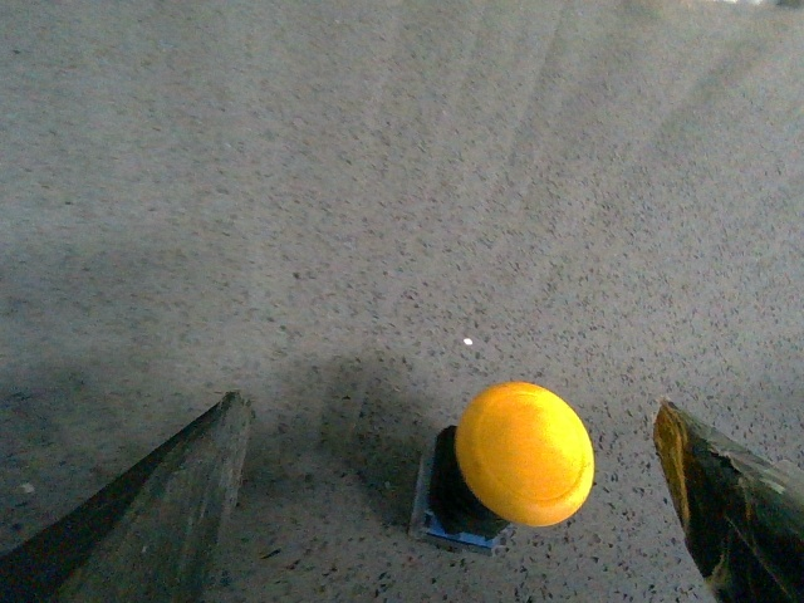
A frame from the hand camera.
the yellow button at (524, 454) distance (gripper tips):
4 cm.
